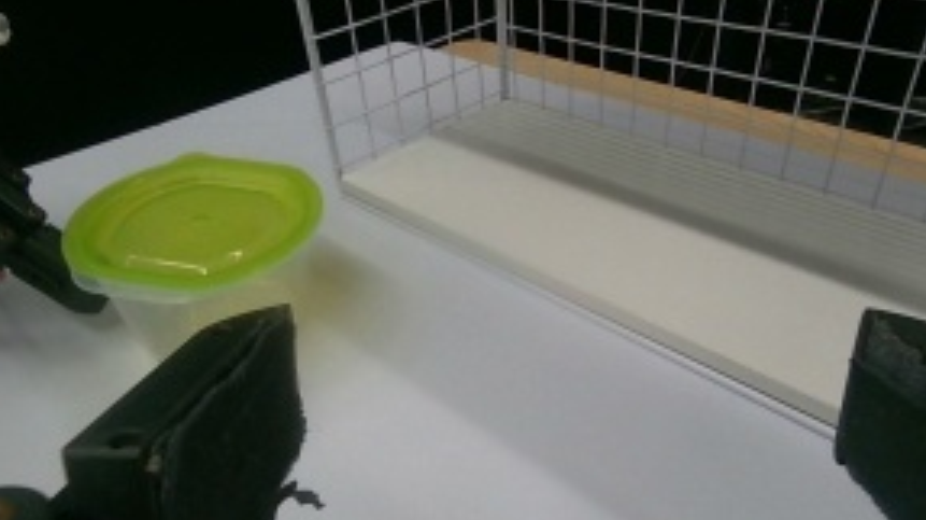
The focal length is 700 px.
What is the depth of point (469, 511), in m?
0.250
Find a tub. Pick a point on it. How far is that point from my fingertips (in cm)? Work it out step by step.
Where the fingertips would meet: at (554, 356), depth ≈ 11.2 cm
Tub: at (188, 234), depth ≈ 30.8 cm
Ahead = object depth − fingertip depth = 30.8 − 11.2 = 19.6 cm
Right of the fingertips ≈ -14.5 cm
Down from the fingertips ≈ -4.2 cm
Straight-line distance = √(ahead² + right² + down²) = √(19.6² + (-14.5)² + (-4.2)²) = 24.7 cm
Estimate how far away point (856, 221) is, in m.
0.361
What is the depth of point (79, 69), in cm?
71.2
